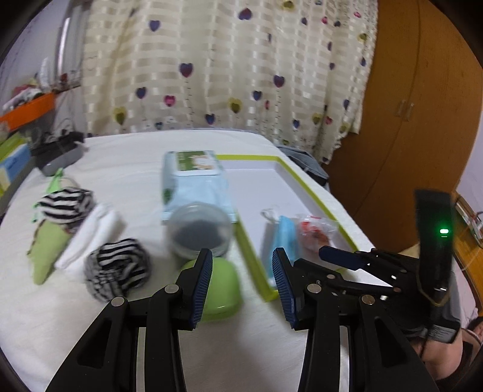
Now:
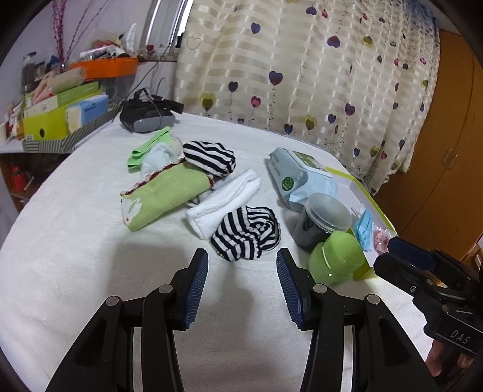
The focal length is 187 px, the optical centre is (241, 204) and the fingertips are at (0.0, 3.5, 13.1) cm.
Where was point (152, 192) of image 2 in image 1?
[37, 250]
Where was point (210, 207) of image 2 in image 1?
[70, 256]
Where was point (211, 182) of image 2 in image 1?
[67, 231]
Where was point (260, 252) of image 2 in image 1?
[124, 292]
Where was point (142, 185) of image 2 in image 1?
[34, 244]
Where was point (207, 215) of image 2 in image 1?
[73, 263]
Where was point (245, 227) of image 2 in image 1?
[99, 271]
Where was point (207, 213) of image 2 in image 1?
[71, 262]
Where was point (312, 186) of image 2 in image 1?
[185, 195]
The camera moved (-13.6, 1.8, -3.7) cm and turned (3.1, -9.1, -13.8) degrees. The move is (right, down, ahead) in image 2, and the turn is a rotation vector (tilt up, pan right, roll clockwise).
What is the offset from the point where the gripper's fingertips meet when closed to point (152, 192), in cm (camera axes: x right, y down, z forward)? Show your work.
In image 1: (37, 250)
Lens distortion: too large to triangulate
Estimated depth ≈ 18.7 cm
Right of the camera ≈ -9.7 cm
Down from the camera ≈ -1.4 cm
Offset = (right, down, depth) − fingertips = (-9.7, -1.4, 18.7) − (0.0, 3.5, 13.1) = (-9.7, -4.9, 5.6) cm
Between the fingers? no
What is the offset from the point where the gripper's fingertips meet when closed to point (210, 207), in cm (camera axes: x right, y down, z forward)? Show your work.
In image 1: (70, 256)
Lens distortion: too large to triangulate
Estimated depth ≈ 19.2 cm
Right of the camera = (x − centre x) × depth / focal length = (210 − 241) × 19.2 / 187 = -3.2 cm
Down from the camera = (y − centre y) × depth / focal length = (207 − 204) × 19.2 / 187 = 0.3 cm
Offset = (right, down, depth) − fingertips = (-3.2, 0.3, 19.2) − (0.0, 3.5, 13.1) = (-3.2, -3.2, 6.1) cm
Between the fingers? no
